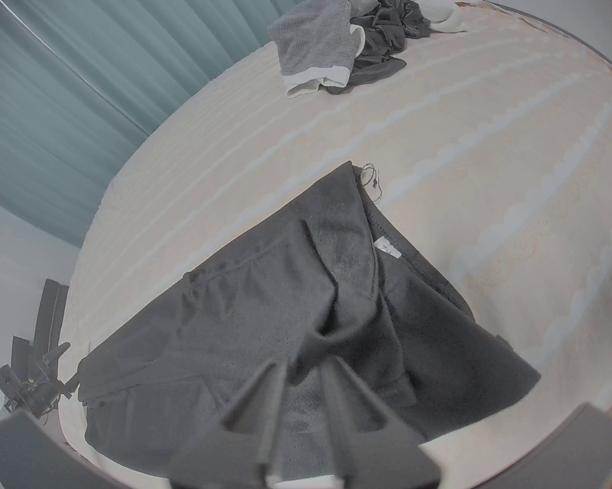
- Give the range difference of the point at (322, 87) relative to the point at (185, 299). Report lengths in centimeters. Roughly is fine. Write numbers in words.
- nine centimetres
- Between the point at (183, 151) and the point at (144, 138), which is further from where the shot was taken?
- the point at (144, 138)
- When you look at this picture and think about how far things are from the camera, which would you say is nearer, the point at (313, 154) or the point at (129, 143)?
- the point at (313, 154)
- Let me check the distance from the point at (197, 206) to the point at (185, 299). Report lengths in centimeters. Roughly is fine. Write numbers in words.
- fourteen centimetres
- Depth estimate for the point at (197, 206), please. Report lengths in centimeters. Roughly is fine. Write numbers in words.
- twenty-seven centimetres
